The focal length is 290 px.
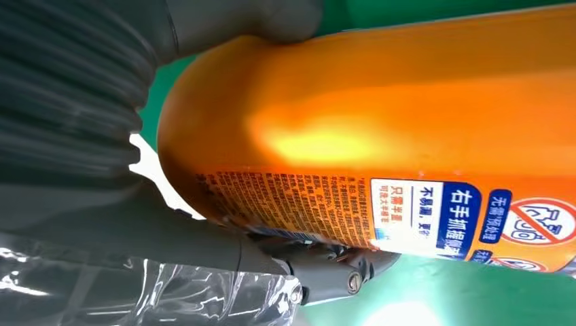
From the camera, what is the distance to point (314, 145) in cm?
8.6

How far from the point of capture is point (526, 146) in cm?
6.7

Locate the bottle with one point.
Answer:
(408, 122)
